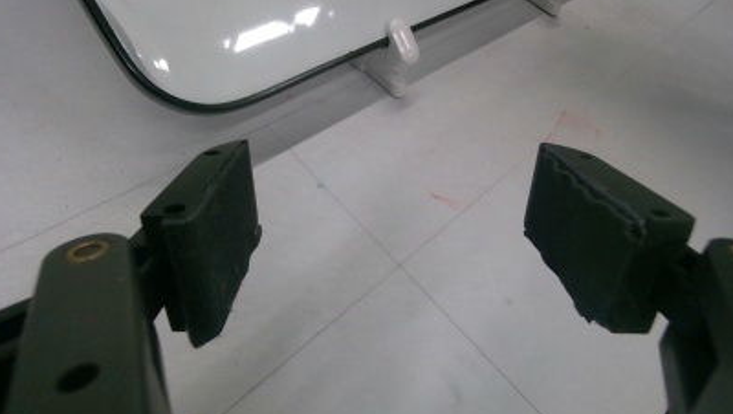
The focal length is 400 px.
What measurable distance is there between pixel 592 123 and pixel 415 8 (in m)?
0.13

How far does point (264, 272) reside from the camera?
151 millimetres

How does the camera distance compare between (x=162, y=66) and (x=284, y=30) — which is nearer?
(x=162, y=66)

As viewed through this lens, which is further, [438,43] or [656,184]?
[438,43]

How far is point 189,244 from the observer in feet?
0.24

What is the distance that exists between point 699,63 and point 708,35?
51mm

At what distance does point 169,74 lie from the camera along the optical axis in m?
0.14

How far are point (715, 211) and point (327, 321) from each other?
223mm

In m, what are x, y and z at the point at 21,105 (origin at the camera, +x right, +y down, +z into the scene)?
(-0.150, -0.044, 0.172)

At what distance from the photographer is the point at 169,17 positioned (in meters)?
0.14

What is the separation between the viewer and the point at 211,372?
0.13 m

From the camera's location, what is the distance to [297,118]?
196 millimetres

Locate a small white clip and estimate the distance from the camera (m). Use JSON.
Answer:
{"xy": [402, 41], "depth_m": 0.191}

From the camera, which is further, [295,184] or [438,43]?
[438,43]

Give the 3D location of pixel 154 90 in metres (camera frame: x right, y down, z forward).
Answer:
(-0.073, -0.040, 0.138)

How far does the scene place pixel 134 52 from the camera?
0.13 meters

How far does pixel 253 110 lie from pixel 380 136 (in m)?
0.06

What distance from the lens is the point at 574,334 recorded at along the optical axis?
6.32 inches
